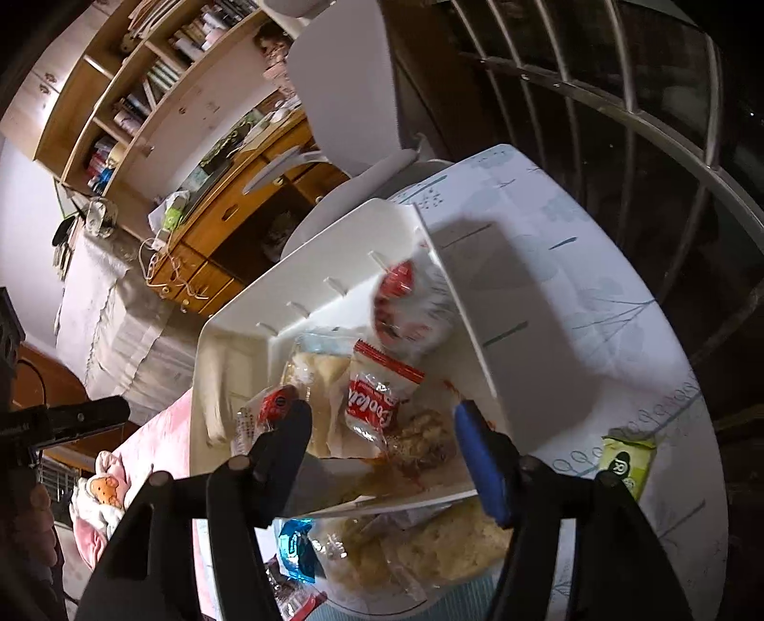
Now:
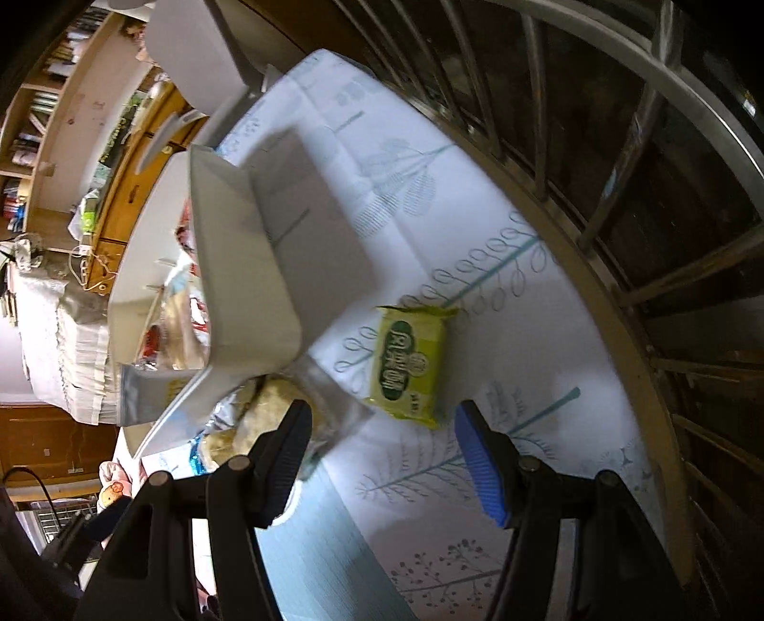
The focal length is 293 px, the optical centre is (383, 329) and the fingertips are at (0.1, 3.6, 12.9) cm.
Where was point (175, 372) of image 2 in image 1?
[339, 465]
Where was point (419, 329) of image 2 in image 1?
[634, 459]
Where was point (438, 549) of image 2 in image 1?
out of view
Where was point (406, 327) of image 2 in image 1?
[626, 457]
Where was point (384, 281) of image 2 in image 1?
[600, 413]
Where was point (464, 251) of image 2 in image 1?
[660, 397]
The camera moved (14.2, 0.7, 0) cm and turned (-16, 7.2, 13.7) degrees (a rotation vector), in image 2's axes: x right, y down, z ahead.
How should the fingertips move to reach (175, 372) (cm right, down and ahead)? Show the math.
In image 1: (339, 465)
Lens distortion: too large to triangulate
Estimated depth ≈ 19.5 cm
Right of the camera ≈ -17.0 cm
Down from the camera ≈ 3.6 cm
From the fingertips = (right, down, depth) - fingertips = (-17.0, 3.6, 19.5) - (0.1, 3.6, 12.9) = (-17.1, 0.0, 6.6) cm
Would the fingertips close on that exact spot? no
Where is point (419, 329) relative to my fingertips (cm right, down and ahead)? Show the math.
In image 1: (634, 459)
Lens distortion: too large to triangulate
Estimated depth ≈ 16.0 cm
Right of the camera = (x - centre x) * depth / focal length = (419 - 383) * 16.0 / 293 = 2.0 cm
Down from the camera = (y - centre y) * depth / focal length = (329 - 329) * 16.0 / 293 = 0.0 cm
From the fingertips = (right, down, depth) - fingertips = (2.0, 0.0, 16.0) - (0.1, 3.6, 12.9) = (1.9, -3.6, 3.1) cm
Would the fingertips close on that exact spot? no
